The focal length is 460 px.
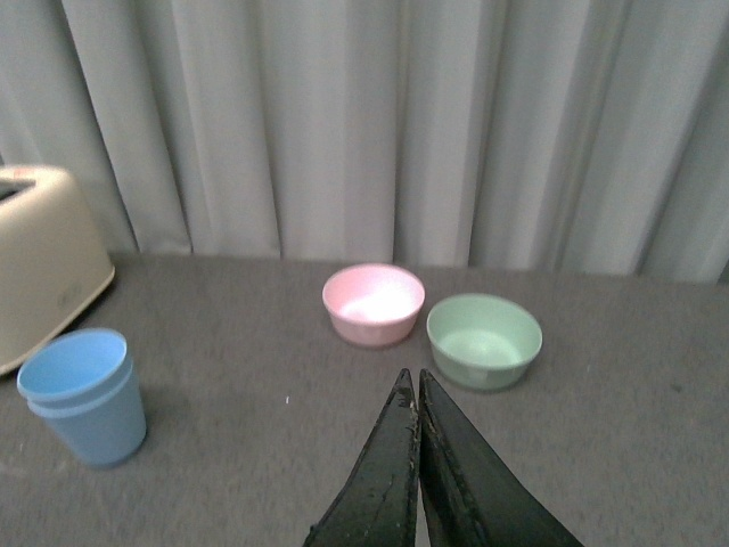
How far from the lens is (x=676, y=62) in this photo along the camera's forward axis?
518mm

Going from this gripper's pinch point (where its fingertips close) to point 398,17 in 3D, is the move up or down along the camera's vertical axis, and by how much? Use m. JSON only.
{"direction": "up", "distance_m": 0.323}

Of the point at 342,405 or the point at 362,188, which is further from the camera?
the point at 362,188

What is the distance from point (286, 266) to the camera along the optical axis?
679mm

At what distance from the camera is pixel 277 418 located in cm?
43.5

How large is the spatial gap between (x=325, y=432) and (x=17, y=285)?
1.188ft

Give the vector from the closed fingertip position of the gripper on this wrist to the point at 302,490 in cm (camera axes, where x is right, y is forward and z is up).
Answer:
(-6.0, 27.1, -15.2)

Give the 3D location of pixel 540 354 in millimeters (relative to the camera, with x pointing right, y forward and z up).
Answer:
(198, 510, -86)

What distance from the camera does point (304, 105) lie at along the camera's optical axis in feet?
1.867

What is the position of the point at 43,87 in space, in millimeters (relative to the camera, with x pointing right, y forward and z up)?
(-403, 564, 241)

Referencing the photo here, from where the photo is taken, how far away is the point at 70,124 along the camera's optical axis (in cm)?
59.5

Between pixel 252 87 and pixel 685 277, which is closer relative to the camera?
pixel 252 87

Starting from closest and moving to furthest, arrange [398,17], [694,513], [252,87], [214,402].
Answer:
[694,513] → [214,402] → [398,17] → [252,87]

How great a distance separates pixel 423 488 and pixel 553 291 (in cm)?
59.4

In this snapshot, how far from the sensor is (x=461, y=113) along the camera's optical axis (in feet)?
1.818

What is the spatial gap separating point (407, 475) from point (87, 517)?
0.397 meters

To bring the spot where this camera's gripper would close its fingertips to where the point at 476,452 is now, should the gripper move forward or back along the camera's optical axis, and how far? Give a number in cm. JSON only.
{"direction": "back", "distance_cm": 2.7}

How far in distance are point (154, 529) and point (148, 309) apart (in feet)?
1.024

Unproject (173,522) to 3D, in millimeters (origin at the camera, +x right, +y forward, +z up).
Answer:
(-149, 349, -189)

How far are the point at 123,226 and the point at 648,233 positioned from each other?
30.52 inches

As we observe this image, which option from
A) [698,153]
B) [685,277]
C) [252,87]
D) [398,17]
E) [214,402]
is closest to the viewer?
[214,402]

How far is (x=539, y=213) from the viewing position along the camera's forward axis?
629mm

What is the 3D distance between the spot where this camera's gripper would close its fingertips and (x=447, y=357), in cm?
35.9

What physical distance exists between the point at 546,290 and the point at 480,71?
0.985 ft

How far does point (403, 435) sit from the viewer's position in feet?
0.253

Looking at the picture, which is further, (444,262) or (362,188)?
(444,262)

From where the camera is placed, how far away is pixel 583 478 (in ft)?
1.251
